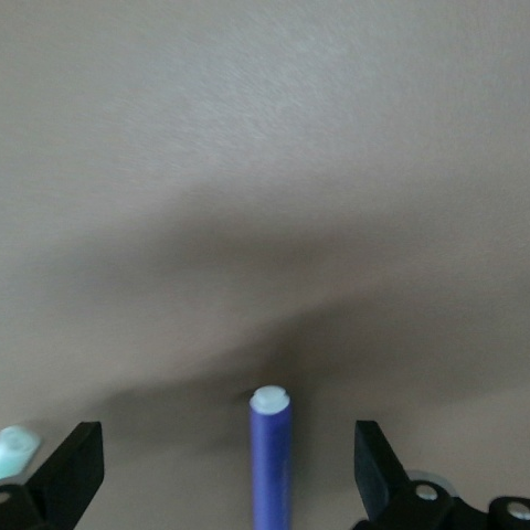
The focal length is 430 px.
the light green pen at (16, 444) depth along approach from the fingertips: 1.3 centimeters.
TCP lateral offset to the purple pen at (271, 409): Right 1.6 centimeters.
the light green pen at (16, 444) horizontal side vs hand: Left.
